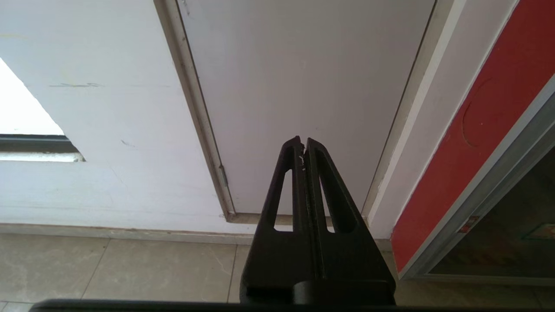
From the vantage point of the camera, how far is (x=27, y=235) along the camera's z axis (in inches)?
50.99

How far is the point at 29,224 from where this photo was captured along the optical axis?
1.259 metres

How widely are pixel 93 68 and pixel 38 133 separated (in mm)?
467

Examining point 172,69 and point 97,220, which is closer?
point 172,69

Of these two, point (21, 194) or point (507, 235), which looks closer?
point (507, 235)

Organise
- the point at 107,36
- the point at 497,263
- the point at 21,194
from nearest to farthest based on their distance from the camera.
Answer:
the point at 107,36
the point at 497,263
the point at 21,194

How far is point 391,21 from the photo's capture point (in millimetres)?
553

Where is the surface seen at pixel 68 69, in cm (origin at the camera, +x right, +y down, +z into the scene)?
(-48.1, -20.3, 64.4)

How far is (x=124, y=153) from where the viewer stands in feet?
2.779

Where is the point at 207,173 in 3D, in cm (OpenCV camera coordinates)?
(-22.6, 5.0, 89.9)

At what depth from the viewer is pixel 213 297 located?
1089mm

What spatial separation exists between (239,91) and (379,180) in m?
0.529

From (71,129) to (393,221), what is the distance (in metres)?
1.075

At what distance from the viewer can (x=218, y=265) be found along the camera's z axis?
3.865ft

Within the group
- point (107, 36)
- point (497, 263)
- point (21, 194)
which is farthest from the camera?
point (21, 194)

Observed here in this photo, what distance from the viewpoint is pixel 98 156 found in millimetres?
864

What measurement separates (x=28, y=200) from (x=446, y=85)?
1.472 meters

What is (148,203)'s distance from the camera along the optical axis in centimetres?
104.8

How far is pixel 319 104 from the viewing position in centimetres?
71.1

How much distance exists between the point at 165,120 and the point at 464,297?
4.007 feet

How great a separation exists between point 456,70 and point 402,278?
719mm

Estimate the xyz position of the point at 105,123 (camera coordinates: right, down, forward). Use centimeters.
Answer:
(-46.7, -9.3, 76.1)
